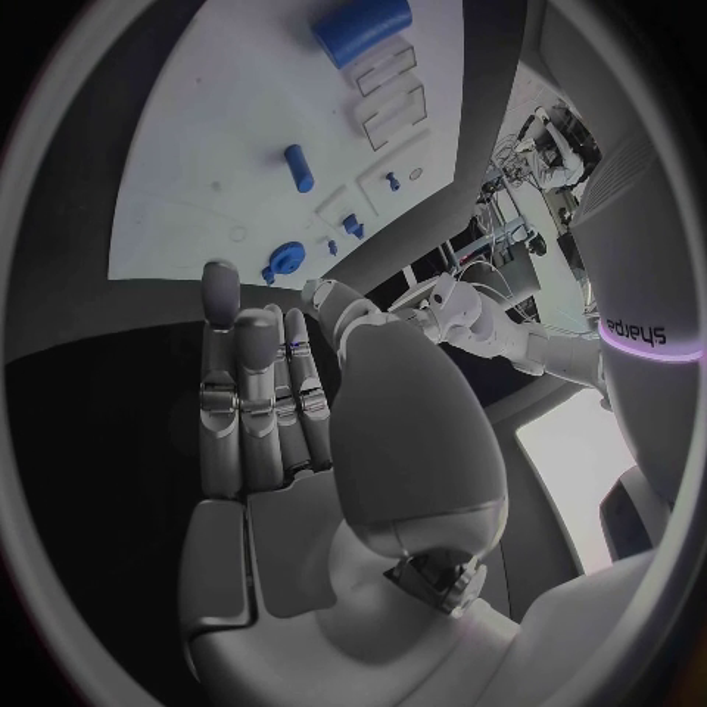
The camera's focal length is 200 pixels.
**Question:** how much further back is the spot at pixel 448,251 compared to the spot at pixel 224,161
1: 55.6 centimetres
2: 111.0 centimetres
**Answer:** 2

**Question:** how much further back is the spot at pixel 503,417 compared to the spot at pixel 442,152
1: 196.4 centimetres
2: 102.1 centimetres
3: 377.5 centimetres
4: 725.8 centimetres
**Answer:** 1

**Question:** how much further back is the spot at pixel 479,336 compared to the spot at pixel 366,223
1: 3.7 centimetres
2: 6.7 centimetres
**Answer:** 2

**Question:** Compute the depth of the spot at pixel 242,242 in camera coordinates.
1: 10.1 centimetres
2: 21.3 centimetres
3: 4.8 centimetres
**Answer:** 2

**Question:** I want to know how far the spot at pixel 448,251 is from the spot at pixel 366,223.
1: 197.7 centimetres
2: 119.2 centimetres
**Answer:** 2

